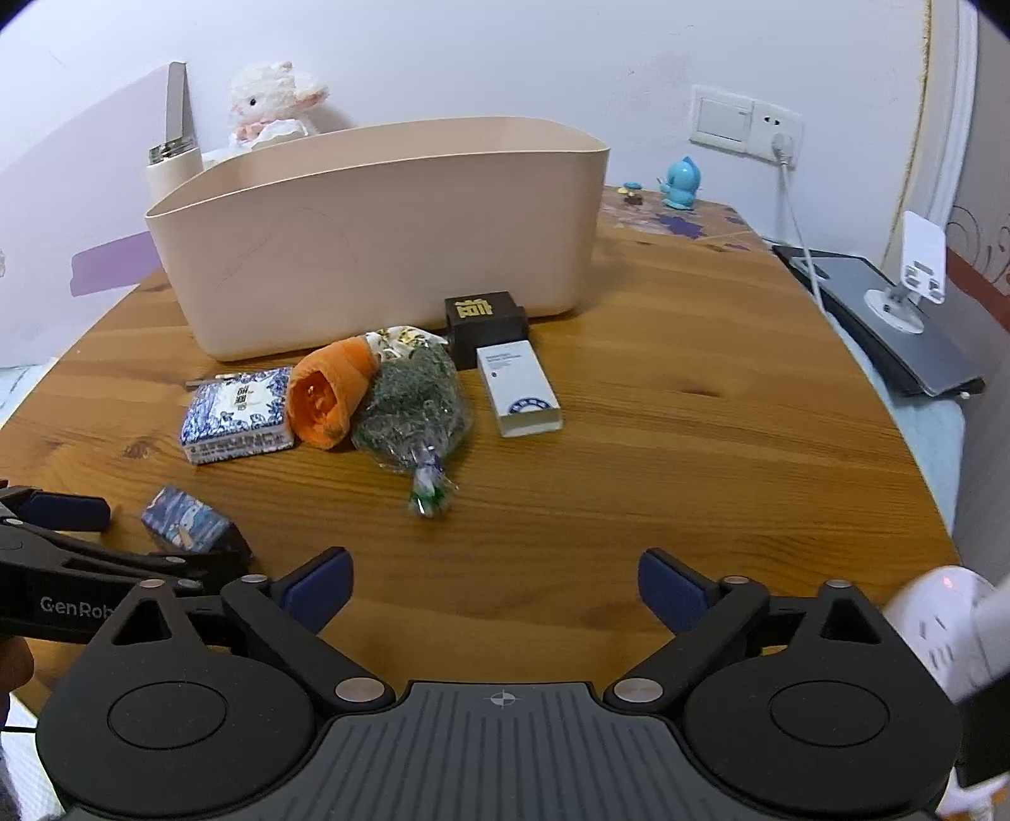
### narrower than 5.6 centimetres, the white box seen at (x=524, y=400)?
yes

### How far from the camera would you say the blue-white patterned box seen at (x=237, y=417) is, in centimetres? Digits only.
21.4

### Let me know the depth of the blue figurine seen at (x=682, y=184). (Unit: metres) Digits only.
0.502

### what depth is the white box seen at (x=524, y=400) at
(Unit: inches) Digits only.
9.1

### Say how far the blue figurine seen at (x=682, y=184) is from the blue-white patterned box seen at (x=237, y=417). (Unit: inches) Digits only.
22.1

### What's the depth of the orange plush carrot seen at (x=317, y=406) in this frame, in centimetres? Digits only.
22.9

